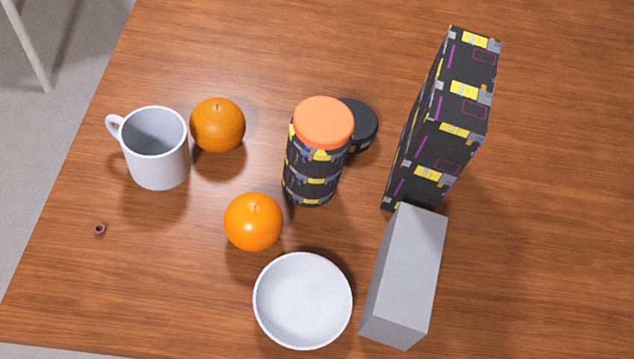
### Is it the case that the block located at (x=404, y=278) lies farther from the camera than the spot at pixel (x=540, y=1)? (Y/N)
N

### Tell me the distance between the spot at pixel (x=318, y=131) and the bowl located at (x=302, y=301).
0.206 m

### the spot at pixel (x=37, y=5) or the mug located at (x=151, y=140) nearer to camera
the mug located at (x=151, y=140)

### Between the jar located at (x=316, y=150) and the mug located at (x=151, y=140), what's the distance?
0.260 m

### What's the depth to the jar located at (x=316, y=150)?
0.548 m

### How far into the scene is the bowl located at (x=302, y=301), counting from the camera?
0.586 m

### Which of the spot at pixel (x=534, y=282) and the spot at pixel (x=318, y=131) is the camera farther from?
the spot at pixel (x=534, y=282)

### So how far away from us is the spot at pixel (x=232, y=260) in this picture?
0.605 m

